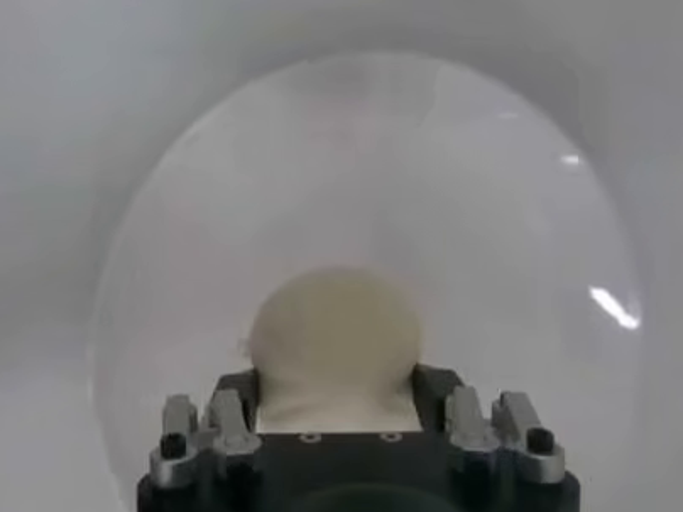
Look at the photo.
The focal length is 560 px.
Taking 6.6 inches as the threshold, is the spot at (271,201) beyond it from the camera? True or false?
true
whats closer to the camera the spot at (105,301) or the spot at (491,218)
spot at (105,301)
depth of the spot at (482,21)
Use inches. Leave out the unit.
13.0
Find the distance between the spot at (173,51) and the camera. Use inches. Leave out the unit.
11.1
Let me know the depth of the spot at (12,266). Use inches. Leave out the unit.
10.4
Estimate depth: the spot at (196,288). Use inches. Leave out the unit.
11.1
